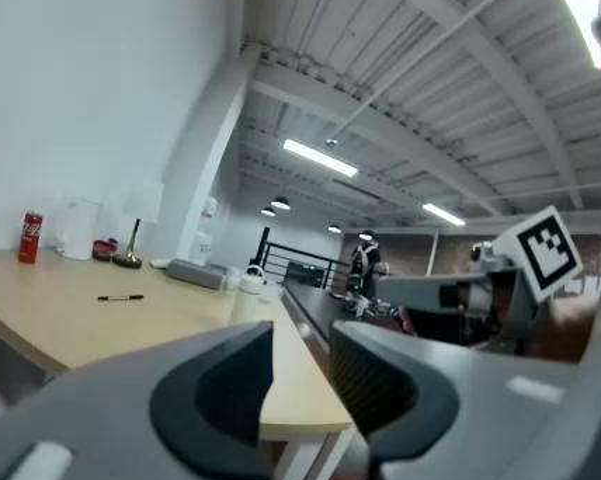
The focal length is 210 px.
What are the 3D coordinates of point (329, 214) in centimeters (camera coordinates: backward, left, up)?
(-540.5, -74.7, 67.1)

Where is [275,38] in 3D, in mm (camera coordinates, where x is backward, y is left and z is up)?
(-1531, 246, 1952)

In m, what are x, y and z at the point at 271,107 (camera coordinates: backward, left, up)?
(-2.741, 0.429, 1.943)

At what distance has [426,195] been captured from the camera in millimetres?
4070

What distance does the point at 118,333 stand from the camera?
1.116ft

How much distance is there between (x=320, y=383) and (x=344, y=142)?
3441mm

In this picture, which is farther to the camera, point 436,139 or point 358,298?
point 436,139

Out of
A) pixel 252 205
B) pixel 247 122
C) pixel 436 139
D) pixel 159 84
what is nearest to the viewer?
pixel 159 84

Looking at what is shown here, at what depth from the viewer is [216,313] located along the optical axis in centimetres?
64.5

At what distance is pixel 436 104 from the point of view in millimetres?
1794

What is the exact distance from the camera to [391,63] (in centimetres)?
150.6

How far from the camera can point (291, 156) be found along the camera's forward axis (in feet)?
12.993

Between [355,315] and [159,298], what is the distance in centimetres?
91.8

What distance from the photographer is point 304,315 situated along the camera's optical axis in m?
1.001

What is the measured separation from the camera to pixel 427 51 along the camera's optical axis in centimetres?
100.0

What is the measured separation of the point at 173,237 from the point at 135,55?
1283 mm

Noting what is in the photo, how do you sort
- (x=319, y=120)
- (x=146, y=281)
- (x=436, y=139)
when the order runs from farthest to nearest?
(x=319, y=120), (x=436, y=139), (x=146, y=281)

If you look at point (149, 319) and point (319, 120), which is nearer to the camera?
point (149, 319)

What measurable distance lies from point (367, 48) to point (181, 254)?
2.504 metres

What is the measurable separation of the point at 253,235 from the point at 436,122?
14.064 ft

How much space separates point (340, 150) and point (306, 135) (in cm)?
66.7

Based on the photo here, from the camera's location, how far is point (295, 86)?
1.932 meters

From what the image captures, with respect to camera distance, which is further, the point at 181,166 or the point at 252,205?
the point at 252,205
